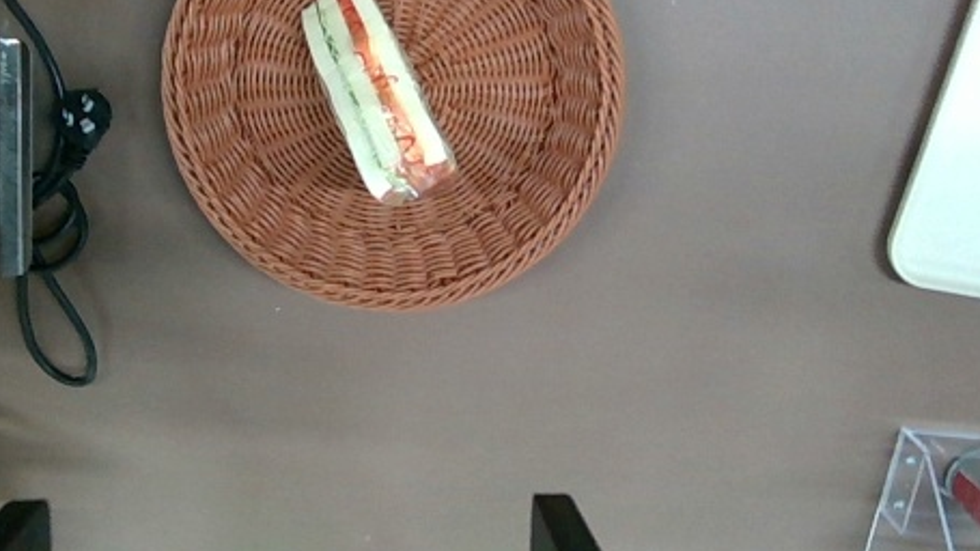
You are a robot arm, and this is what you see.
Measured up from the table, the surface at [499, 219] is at 2.8 cm.
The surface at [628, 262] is 0.0 cm above the table.
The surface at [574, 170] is 4.6 cm above the table.
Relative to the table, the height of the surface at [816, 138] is 0.0 cm.
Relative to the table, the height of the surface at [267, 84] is 1.5 cm.
